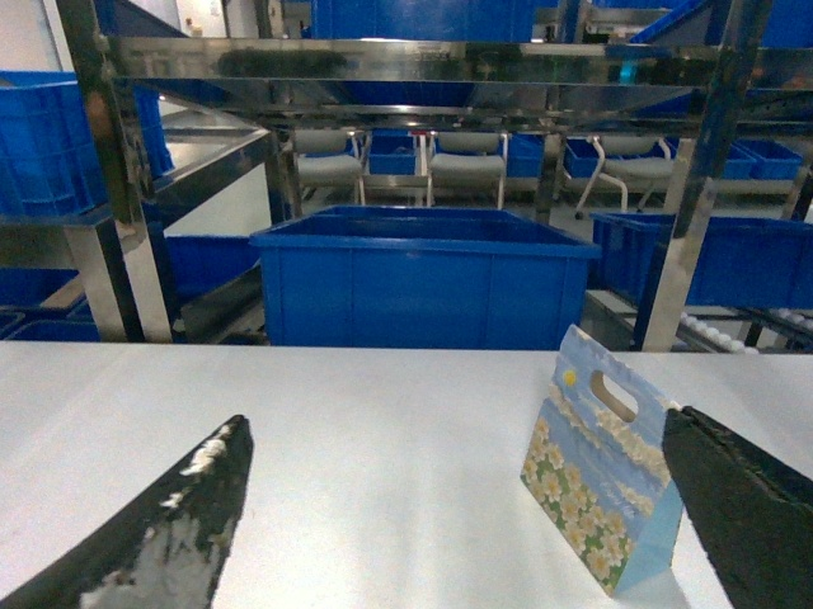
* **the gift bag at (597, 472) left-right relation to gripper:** right
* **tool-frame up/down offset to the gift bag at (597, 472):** down: 8.2 inches
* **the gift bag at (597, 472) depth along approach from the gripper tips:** 6.9 inches
